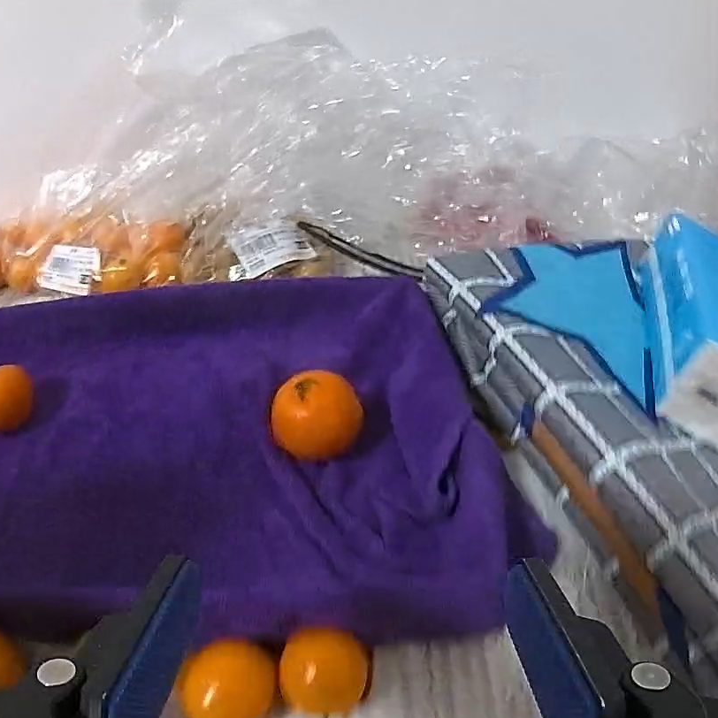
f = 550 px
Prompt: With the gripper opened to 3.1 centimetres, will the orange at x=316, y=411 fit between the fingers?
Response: No.

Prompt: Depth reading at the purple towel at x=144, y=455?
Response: The range from the camera to the purple towel at x=144, y=455 is 26.3 centimetres.

